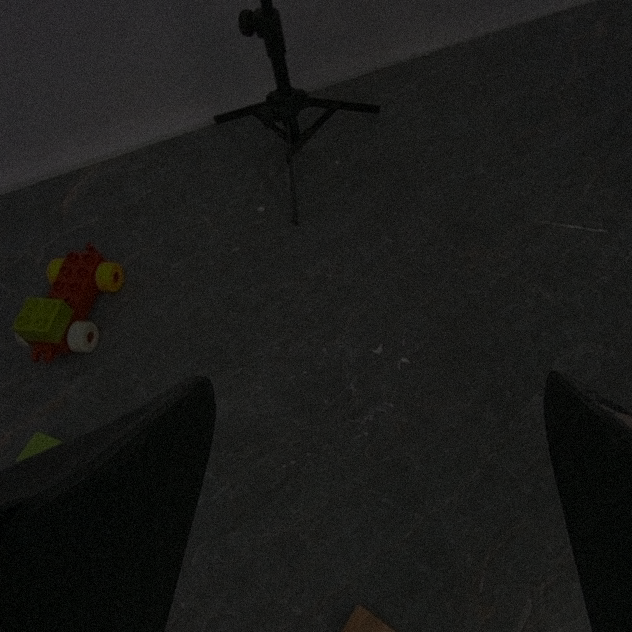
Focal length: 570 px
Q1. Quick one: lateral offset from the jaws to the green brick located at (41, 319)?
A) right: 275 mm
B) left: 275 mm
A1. B

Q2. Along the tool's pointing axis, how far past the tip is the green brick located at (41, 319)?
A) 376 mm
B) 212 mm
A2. B

